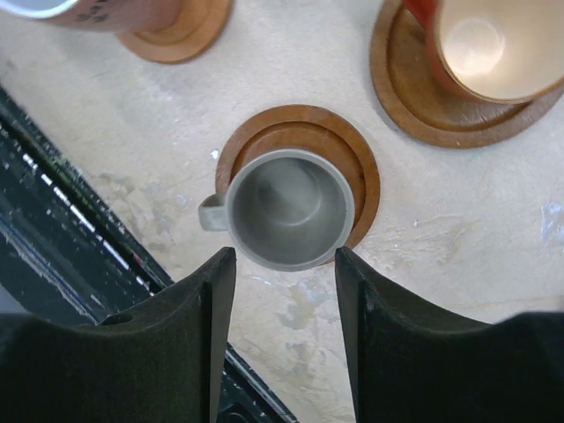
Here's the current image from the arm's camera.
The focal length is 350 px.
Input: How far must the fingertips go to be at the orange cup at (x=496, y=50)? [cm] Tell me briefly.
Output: roughly 16.2 cm
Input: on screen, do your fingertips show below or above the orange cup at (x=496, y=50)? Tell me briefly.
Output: In the frame, the fingertips are below the orange cup at (x=496, y=50).
